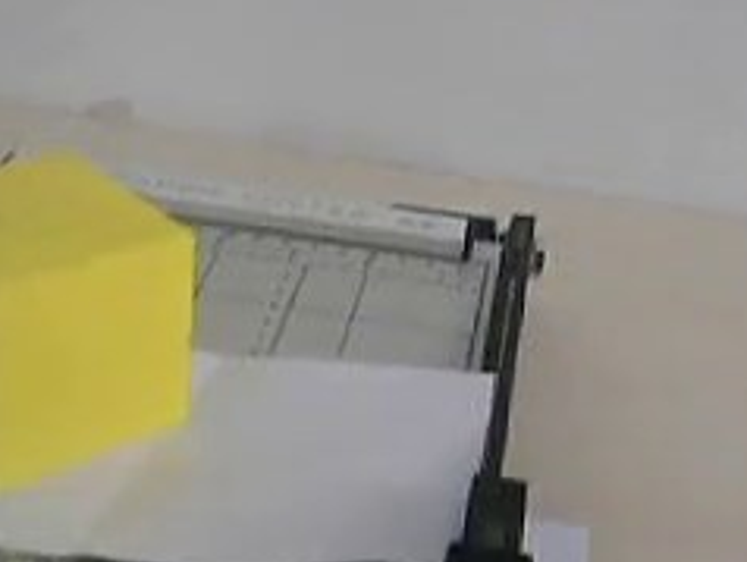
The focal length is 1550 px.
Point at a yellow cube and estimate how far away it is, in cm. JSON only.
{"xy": [29, 287], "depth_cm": 38.0}
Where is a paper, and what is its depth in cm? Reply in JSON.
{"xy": [309, 459], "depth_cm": 42.9}
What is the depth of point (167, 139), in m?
0.69
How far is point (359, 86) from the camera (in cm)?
68.3
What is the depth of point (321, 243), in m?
0.55
